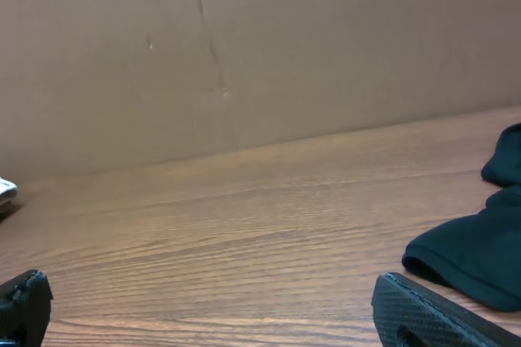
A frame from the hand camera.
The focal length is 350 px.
Prompt: Should the hand be moved left or right to match up with the black garment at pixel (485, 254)?
Response: Confirmed: right.

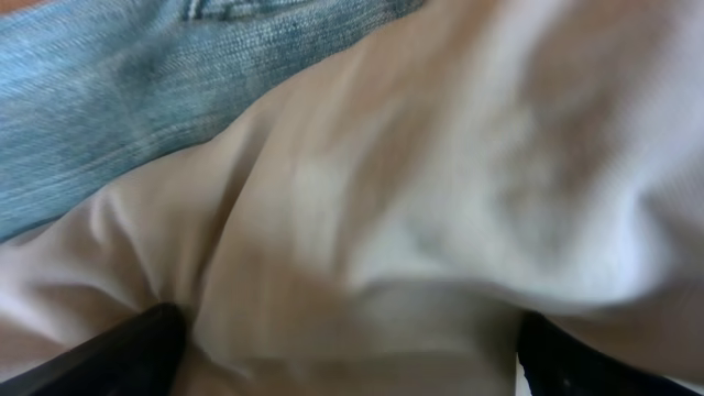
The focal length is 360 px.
Prompt: Should the hand be moved left or right to match up with the beige cloth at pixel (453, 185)?
Response: Confirmed: right.

